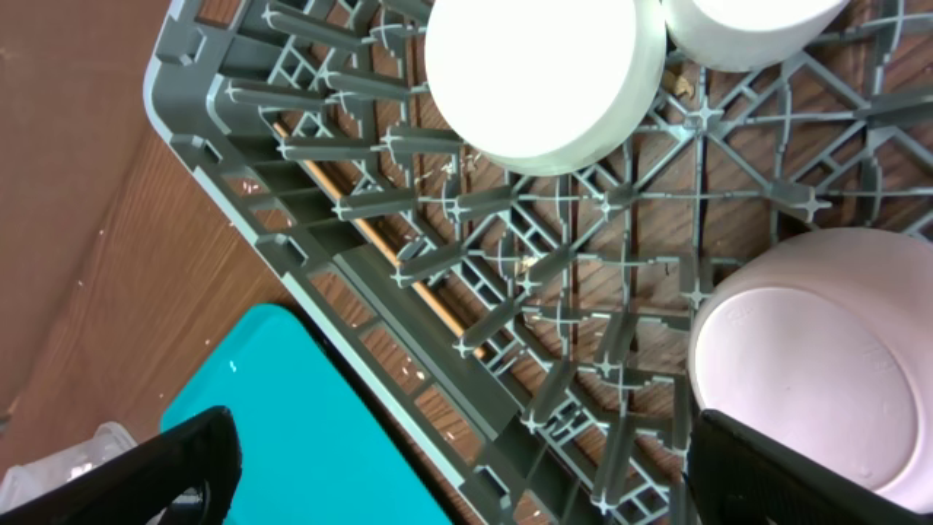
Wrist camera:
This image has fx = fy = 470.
Is the pink bowl @ x=811, y=362 left or right of the gripper, and by how much in mm? No need to be exact. Count right as positive.
132
Along the line the hand is pointing, how far ahead of the fingertips does the pink bowl @ x=811, y=362 lie in mm? No need to be exact.
75
